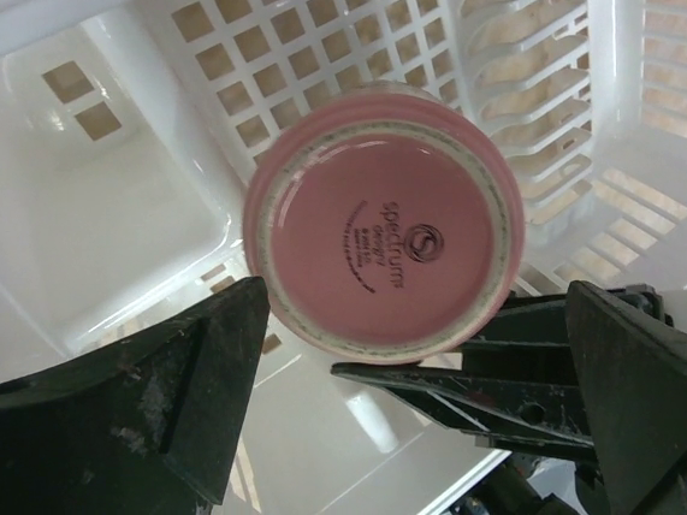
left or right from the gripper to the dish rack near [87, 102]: left
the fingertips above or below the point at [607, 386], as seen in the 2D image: above
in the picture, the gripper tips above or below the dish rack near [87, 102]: below
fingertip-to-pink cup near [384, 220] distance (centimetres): 2.4
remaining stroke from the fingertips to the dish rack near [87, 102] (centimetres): 10.7
